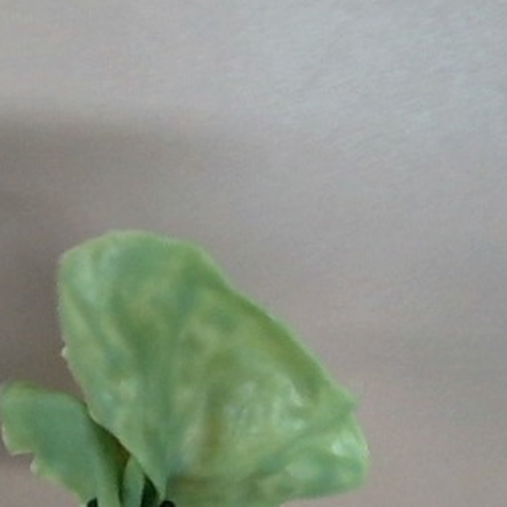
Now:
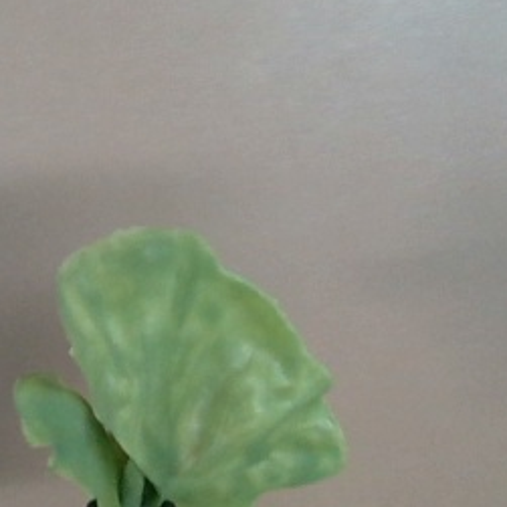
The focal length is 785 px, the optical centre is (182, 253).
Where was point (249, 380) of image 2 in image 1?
moved
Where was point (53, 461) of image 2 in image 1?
moved
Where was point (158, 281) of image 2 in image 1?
moved
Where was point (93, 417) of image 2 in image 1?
moved
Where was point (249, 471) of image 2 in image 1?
moved
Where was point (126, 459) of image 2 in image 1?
moved
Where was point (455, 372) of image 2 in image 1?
out of view
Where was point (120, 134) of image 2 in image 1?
out of view
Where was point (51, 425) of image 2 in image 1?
moved
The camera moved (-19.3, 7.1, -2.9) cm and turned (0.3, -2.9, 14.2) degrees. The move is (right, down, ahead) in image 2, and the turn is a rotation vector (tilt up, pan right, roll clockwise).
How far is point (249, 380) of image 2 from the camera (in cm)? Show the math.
Same point in image 1: it moved, so can't triangulate
Estimated depth ≈ 15.4 cm
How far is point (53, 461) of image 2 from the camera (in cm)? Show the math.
Same point in image 1: it moved, so can't triangulate
Estimated depth ≈ 15.5 cm
